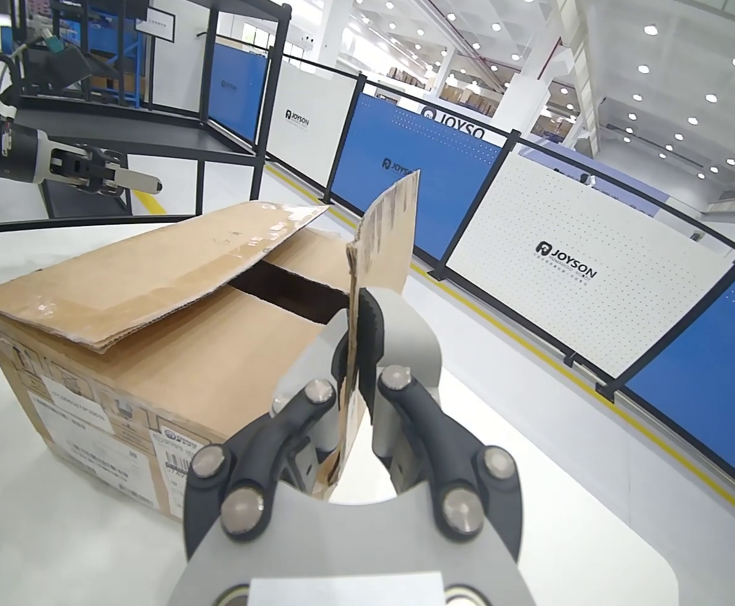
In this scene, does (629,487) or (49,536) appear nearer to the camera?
(49,536)

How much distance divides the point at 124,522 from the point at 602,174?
98.70 inches

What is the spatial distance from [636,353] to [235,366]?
98.65 inches

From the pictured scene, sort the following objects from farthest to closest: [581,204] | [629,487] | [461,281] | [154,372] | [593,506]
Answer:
[461,281] > [581,204] > [629,487] > [593,506] > [154,372]

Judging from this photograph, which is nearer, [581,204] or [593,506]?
[593,506]

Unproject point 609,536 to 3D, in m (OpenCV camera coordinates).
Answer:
(0.308, 0.300, 0.358)

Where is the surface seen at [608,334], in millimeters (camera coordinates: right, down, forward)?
(1613, 227, 1947)

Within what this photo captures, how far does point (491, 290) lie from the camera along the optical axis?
2.394m

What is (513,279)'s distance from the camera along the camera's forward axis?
226.1cm

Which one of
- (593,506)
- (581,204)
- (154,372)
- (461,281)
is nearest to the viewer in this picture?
(154,372)

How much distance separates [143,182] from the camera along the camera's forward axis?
0.325 metres

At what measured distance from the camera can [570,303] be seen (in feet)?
6.719

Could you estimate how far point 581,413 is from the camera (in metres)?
1.672

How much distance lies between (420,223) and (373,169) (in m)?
0.710

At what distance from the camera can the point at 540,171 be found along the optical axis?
1966 millimetres

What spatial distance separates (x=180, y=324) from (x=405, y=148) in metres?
2.720

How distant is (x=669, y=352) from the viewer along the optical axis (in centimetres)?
174.3

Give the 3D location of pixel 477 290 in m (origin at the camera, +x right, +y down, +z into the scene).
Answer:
(0.905, -0.074, 2.467)

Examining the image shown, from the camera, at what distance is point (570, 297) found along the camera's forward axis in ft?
6.688

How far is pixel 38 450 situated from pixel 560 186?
2.465 meters

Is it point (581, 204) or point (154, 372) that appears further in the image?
point (581, 204)

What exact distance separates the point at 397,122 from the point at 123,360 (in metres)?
2.844

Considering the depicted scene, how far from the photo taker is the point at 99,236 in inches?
19.03
